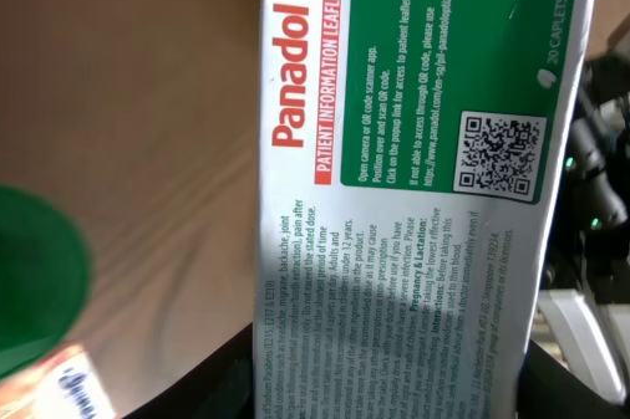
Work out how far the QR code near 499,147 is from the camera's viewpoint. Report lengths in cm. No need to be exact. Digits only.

6

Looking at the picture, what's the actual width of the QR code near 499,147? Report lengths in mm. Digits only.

13

